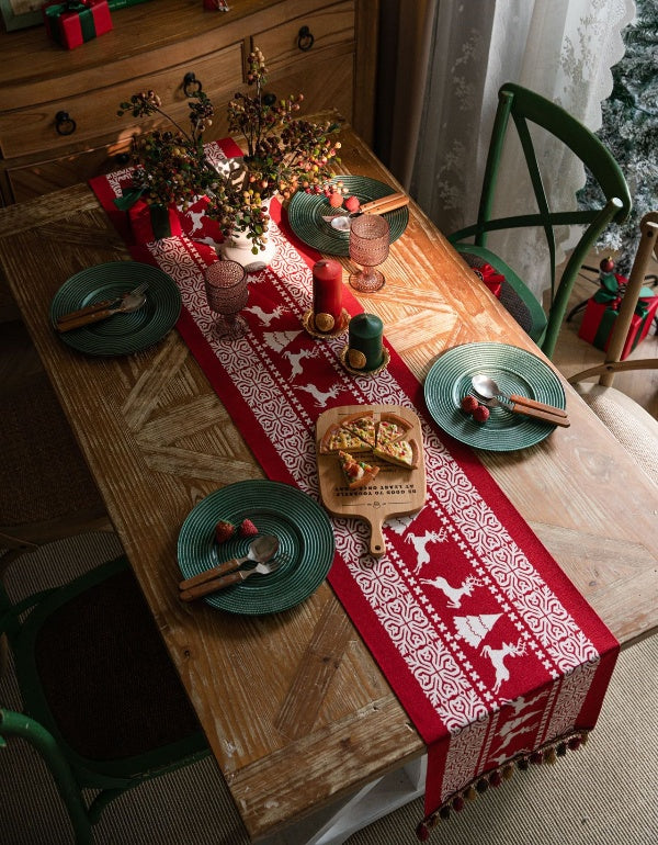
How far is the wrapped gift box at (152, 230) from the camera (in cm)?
192.3
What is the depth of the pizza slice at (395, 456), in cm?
152.6
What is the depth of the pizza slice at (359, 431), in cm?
156.8
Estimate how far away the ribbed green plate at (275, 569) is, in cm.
144.2
